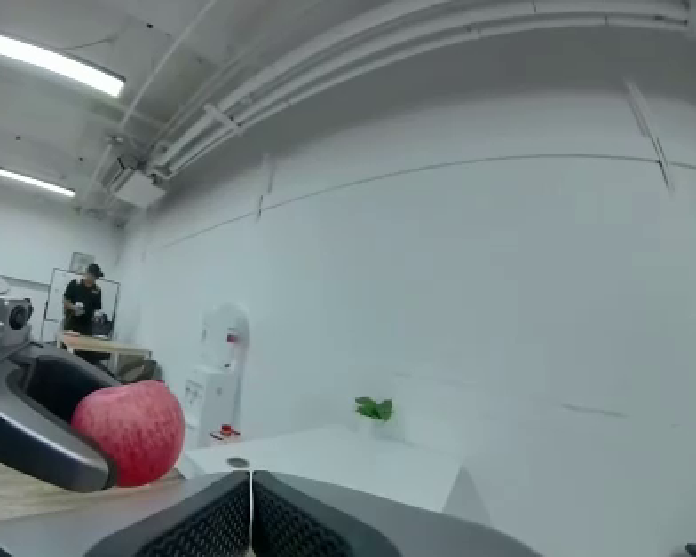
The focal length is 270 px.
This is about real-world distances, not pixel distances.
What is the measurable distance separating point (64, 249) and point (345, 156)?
4.86 metres

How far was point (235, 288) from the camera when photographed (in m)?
1.99

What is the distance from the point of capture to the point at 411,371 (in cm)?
124.5

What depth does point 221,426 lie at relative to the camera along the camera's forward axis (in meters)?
1.51

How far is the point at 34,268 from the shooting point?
2554mm

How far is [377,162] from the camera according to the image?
1.70m

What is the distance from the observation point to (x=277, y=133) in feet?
7.54

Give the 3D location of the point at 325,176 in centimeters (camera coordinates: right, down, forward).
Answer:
(-12.9, -70.2, 186.9)

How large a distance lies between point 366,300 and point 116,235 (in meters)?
5.03

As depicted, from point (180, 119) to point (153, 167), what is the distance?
61.5 centimetres

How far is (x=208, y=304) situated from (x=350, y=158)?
160.3 cm

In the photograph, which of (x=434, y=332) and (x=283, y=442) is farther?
(x=434, y=332)

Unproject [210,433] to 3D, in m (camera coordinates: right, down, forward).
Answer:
(-0.818, 0.959, 1.321)

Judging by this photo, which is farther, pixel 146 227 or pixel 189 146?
pixel 146 227

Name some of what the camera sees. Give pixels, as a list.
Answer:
- apple (130,430)

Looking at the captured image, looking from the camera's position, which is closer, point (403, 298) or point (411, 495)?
point (411, 495)

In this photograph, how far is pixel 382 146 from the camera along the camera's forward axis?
1714mm

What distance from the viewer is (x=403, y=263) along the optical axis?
1.43 meters
